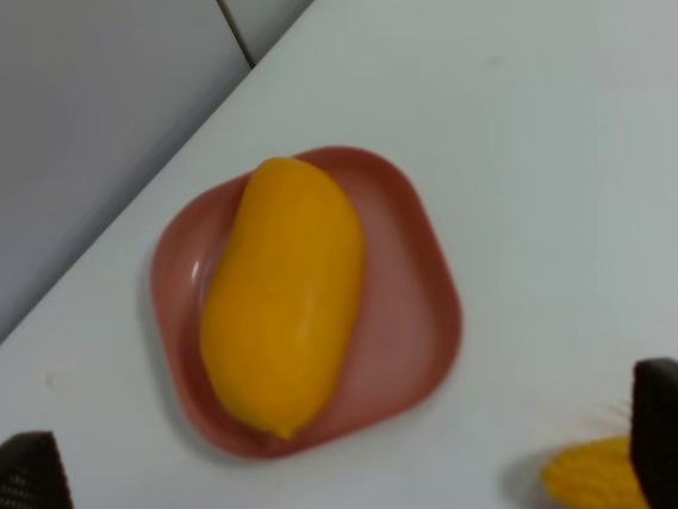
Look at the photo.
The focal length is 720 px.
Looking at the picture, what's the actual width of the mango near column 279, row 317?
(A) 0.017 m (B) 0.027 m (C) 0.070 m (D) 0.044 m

(C) 0.070 m

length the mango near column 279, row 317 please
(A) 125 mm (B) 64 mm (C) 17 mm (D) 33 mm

(A) 125 mm

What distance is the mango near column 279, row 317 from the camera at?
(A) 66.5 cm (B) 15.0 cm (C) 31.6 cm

(C) 31.6 cm

